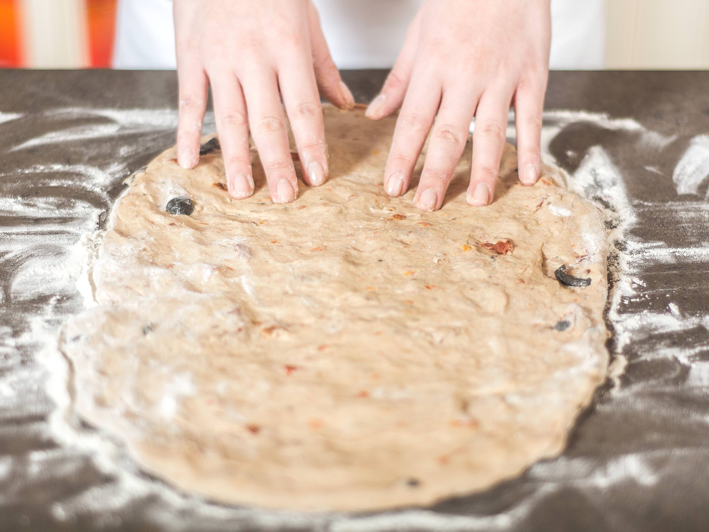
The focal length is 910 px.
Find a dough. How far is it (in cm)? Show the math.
Location: (341, 333)
Edge pixels: (60, 341), (600, 324)
Span in the image = √((600 - 60)² + (341 - 324)²) = 540 px
True span ≈ 31.0 cm
Distance from the camera = focal length · true span / span in the image = 910 · 31.0 / 540 = 52.2 cm
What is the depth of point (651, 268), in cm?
59.8
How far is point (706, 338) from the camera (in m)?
0.542
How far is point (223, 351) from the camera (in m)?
0.514
